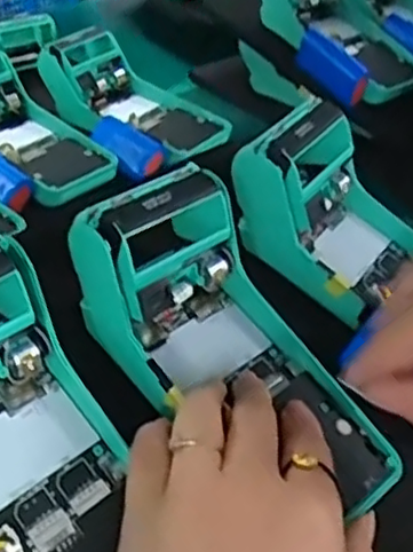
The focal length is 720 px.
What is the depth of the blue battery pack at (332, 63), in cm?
59.6
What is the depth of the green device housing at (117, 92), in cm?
62.7
